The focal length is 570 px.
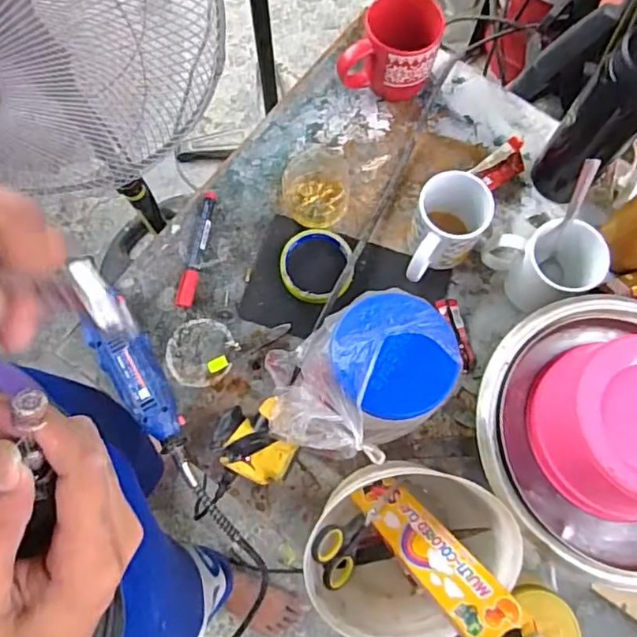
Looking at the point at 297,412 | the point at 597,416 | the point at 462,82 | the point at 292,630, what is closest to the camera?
the point at 597,416

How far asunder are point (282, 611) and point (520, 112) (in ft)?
3.575

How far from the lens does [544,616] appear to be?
1.573 ft

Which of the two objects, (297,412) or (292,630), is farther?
(292,630)

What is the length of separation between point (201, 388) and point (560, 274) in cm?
42.5

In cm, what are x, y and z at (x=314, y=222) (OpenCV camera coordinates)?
(-0.5, -11.7, 68.4)

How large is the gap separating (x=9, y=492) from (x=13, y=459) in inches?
0.49

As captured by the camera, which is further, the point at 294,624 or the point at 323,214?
the point at 294,624

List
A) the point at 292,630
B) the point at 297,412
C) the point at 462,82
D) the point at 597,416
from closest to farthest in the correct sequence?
the point at 597,416, the point at 297,412, the point at 462,82, the point at 292,630

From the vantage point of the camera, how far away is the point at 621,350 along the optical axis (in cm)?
48.0

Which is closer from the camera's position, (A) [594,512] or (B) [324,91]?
(A) [594,512]

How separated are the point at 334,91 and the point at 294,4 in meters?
1.238

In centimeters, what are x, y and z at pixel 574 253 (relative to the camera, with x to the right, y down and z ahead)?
(28.1, -7.1, 61.5)

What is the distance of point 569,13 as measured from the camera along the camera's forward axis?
98.4cm

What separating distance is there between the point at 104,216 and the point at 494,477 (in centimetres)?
131.5

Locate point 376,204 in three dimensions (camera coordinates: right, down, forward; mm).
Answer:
(72, -144, 705)

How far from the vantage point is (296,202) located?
701mm

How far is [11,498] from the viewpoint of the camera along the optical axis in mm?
218

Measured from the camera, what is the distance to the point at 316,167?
0.708 meters

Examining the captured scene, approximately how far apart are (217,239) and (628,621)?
125.6cm

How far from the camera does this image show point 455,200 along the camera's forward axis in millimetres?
604

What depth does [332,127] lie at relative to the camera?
28.74 inches

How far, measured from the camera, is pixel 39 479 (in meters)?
0.232
